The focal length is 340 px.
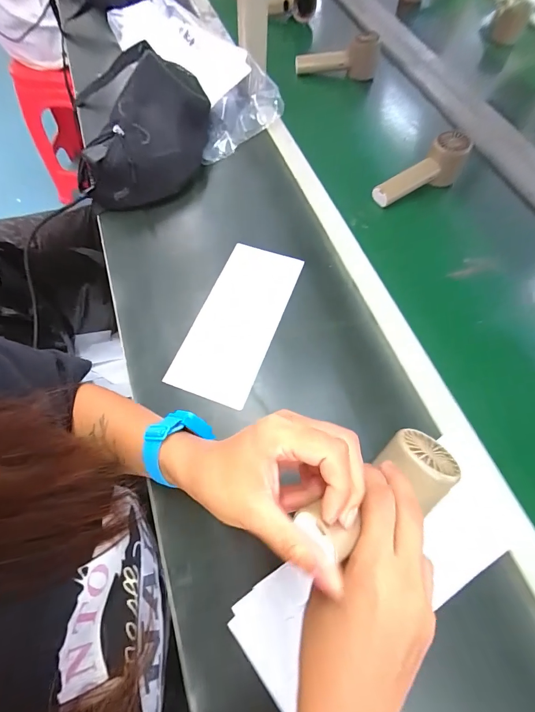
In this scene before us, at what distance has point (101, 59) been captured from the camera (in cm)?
75.6

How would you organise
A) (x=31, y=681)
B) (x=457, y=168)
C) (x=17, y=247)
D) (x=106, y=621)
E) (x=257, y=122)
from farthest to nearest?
1. (x=17, y=247)
2. (x=257, y=122)
3. (x=457, y=168)
4. (x=106, y=621)
5. (x=31, y=681)

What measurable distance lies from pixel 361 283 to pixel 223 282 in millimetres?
187

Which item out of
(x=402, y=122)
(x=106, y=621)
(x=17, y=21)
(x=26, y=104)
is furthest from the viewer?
(x=26, y=104)

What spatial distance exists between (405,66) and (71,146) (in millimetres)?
1485

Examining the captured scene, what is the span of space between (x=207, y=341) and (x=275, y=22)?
822mm

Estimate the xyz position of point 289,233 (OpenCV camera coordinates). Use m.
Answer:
(0.032, -0.177, 0.485)

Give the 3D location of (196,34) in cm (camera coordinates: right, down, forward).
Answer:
(-12.1, -55.2, 57.6)

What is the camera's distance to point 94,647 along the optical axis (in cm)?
20.9

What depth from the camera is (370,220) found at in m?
0.498

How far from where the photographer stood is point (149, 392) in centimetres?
38.6

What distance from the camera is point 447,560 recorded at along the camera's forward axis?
1.009 feet

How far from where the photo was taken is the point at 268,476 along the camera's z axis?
199 mm

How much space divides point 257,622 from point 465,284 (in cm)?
46.7

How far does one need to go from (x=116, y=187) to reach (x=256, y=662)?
586 mm

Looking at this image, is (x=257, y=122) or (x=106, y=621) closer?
(x=106, y=621)

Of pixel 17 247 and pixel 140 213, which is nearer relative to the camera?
pixel 140 213

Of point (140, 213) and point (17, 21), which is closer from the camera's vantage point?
point (140, 213)

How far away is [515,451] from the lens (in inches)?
18.77

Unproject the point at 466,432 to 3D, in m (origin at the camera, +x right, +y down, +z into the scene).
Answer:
(0.210, 0.081, 0.355)

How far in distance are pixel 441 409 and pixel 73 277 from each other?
0.810 m

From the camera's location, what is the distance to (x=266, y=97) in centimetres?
59.3

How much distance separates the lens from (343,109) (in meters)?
0.748
